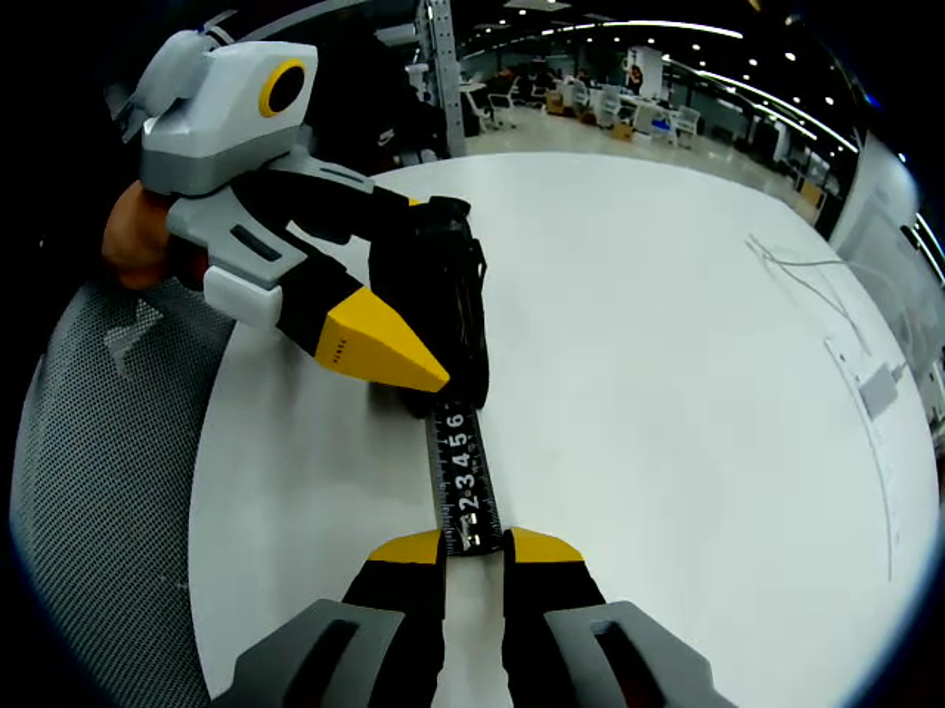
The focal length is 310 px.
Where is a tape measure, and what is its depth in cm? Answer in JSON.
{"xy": [464, 497], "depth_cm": 11.6}
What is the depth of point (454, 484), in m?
0.125
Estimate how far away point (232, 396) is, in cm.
17.6
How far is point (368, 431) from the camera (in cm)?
15.6
